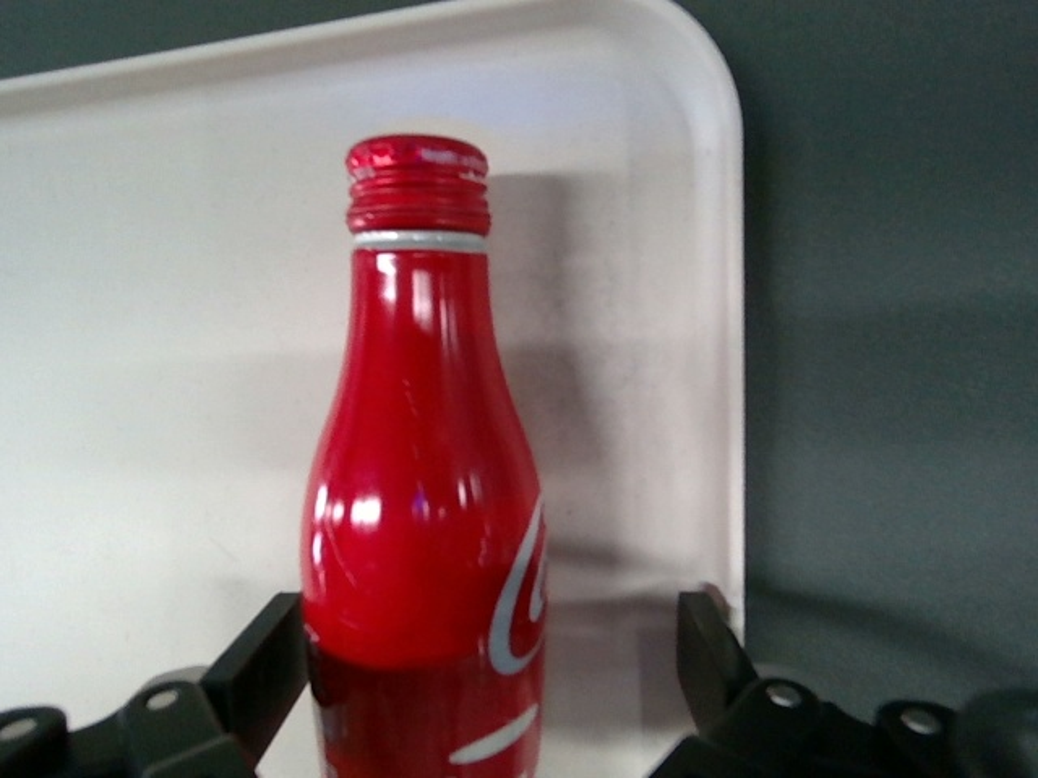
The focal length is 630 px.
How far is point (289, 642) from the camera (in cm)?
13.0
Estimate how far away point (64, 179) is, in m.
0.200
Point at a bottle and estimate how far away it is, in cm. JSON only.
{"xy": [424, 522], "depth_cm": 12.3}
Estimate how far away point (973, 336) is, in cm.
14.5
